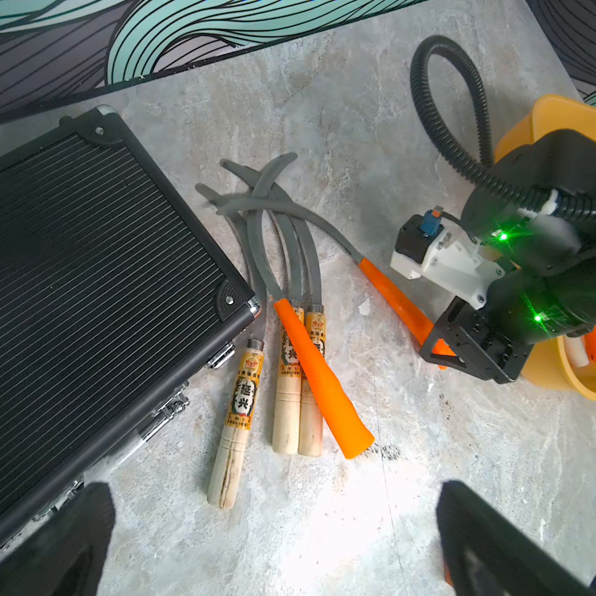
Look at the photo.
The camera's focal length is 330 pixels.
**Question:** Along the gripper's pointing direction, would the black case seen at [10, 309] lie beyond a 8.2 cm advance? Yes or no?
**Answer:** Yes

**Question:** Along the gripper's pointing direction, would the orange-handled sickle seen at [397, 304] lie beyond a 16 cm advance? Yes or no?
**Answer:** Yes

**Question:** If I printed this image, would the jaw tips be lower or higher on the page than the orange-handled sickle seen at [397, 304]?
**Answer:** Lower

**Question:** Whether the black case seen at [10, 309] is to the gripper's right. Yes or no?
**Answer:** No

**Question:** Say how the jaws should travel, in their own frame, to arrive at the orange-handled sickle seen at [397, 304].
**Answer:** Right: 13.7 cm, down: 8.0 cm, forward: 26.8 cm

